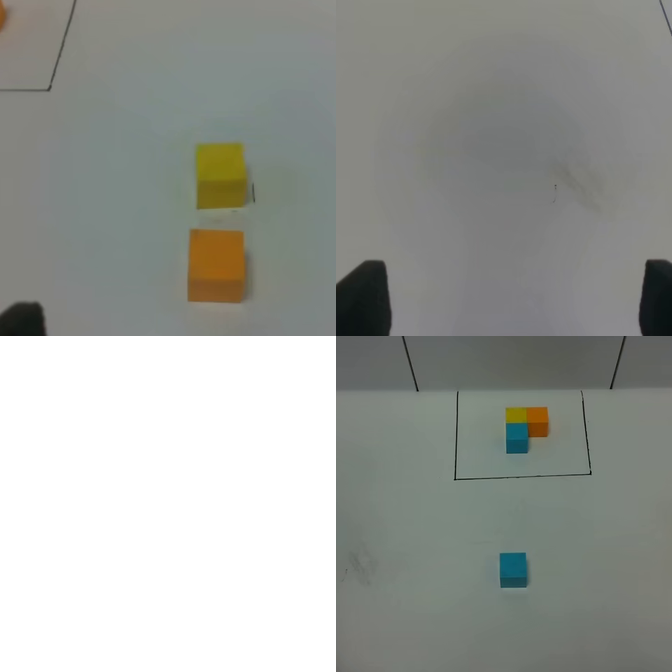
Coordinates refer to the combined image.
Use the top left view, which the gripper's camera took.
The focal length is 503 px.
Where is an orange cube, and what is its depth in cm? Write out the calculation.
Position in the image: (216, 264)
Opposite edges: (216, 302), (218, 230)
Size in pixels = √((218 - 216)² + (302 - 230)²) = 72 px
Physical size ≈ 5.3 cm
Distance from the camera = focal length × physical size / size in pixels = 503 × 5.3 / 72 = 37.0 cm
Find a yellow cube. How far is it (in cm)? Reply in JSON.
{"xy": [220, 174], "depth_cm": 40.3}
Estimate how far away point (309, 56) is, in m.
0.557
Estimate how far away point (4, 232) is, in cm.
41.5
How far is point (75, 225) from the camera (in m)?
0.418
